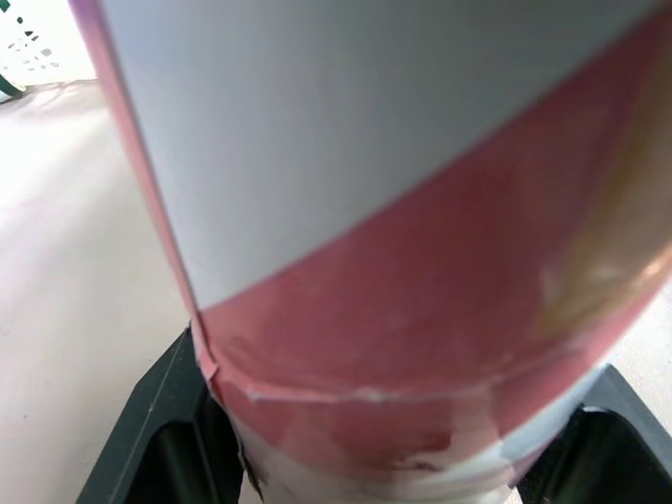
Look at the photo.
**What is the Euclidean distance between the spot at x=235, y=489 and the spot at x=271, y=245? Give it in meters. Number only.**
0.051

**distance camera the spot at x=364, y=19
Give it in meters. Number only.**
0.041

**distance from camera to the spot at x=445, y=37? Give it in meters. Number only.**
0.042

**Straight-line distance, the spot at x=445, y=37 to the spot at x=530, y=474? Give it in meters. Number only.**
0.068

